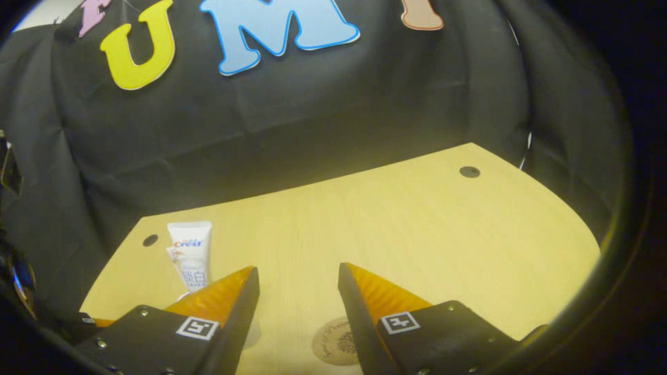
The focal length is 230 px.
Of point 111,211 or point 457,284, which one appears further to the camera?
point 111,211

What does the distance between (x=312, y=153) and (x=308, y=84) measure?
0.203 m

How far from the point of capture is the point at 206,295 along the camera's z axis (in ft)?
0.314

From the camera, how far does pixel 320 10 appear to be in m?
0.359

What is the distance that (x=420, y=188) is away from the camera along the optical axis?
483mm

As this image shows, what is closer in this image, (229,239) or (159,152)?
(229,239)

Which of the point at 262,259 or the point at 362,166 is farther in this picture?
the point at 362,166

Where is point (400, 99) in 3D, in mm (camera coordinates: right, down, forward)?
(184, -252, 521)

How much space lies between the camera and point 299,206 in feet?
1.652

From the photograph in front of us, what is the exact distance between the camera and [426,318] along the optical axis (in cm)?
7.4

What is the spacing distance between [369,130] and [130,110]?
700 mm

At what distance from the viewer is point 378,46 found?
1.409ft

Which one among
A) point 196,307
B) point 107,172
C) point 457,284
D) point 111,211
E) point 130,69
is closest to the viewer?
point 196,307

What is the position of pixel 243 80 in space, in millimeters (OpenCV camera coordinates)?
(-209, -297, 444)

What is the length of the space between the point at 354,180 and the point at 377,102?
0.767 ft

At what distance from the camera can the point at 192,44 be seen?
36.0 cm

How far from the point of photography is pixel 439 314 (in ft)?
0.248

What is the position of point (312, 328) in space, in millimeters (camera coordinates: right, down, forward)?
(-17, 212, 237)

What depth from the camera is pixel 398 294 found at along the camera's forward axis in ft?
0.350

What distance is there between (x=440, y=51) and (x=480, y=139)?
336mm

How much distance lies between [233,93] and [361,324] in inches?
22.17

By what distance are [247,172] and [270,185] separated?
0.081 metres

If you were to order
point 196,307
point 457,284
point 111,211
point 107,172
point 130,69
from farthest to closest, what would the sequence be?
point 111,211, point 107,172, point 130,69, point 457,284, point 196,307
